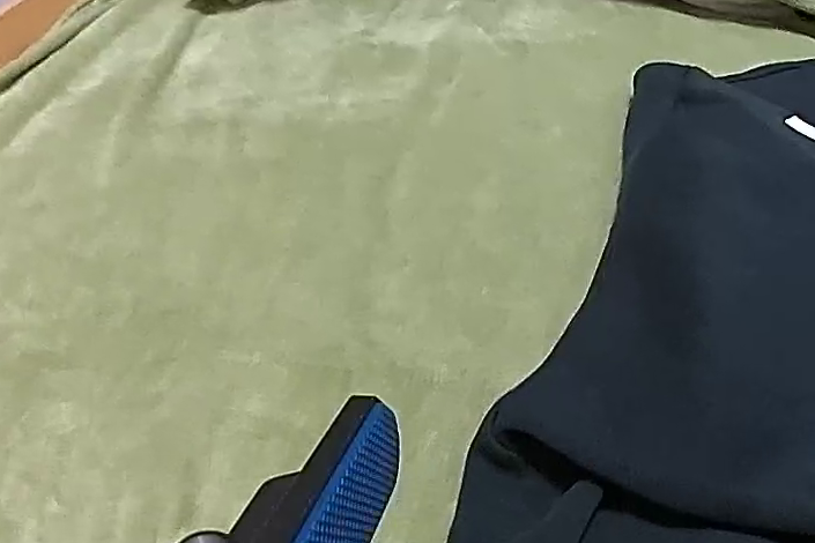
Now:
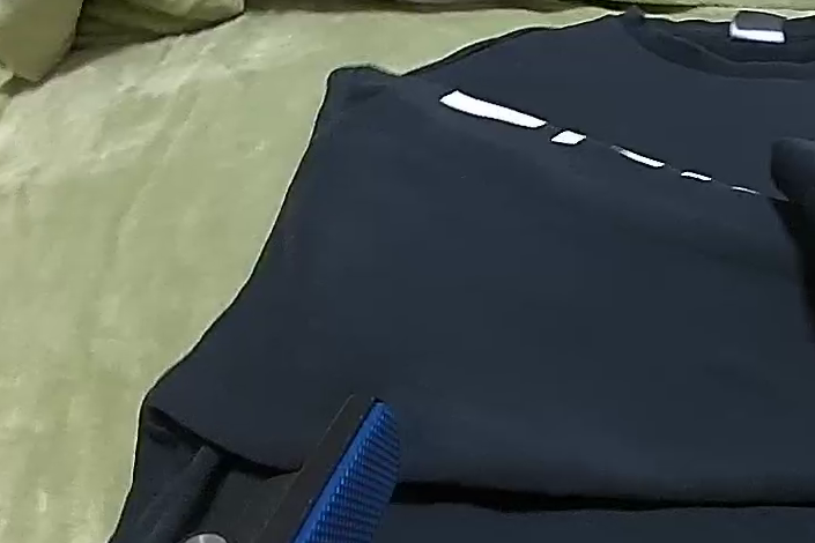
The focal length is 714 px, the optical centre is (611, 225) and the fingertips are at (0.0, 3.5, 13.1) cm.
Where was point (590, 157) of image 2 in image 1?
out of view
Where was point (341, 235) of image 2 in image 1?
[714, 256]
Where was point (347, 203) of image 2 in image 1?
[710, 220]
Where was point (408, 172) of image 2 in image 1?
[779, 198]
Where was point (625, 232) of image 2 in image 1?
out of view
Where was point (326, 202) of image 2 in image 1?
[683, 214]
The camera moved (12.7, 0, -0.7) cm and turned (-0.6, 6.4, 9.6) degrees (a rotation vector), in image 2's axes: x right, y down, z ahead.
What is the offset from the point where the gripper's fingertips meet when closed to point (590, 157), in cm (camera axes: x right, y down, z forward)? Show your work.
Same point in image 1: out of view, so can't triangulate
Depth by eye: about 33.9 cm
Right of the camera = (x - centre x) * depth / focal length = (590 - 611) * 33.9 / 714 = -1.0 cm
Down from the camera = (y - centre y) * depth / focal length = (157 - 225) * 33.9 / 714 = -3.2 cm
From the fingertips = (right, down, depth) - fingertips = (-1.0, -3.2, 33.9) - (0.0, 3.5, 13.1) = (-1.0, -6.7, 20.8) cm
Is that point where the fingertips would close? no
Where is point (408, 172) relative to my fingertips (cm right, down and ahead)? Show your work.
Same point in image 1: (779, 198)
Lens distortion: small
Corrected for the turn = (779, 198) rotated by (0.6, -6.4, -9.6) degrees = (690, 171)
Shift in x = 690 - 408 = 282 px
Pixels from centre = 690 - 611 = 79 px
Depth = (focal length * move right - pixels from centre * move ahead) / shift = (714 * 12.7 - 79 * (-0.7)) / 282 = (9067.8 - (-55.3)) / 282 = 9123.1 / 282 = 32.4 cm
Right of the camera: about -9.5 cm
Down from the camera: about -2.5 cm
From the fingertips = (right, down, depth) - fingertips = (-9.5, -2.5, 32.4) - (0.0, 3.5, 13.1) = (-9.5, -6.0, 19.3) cm
Is that point where the fingertips would close? no
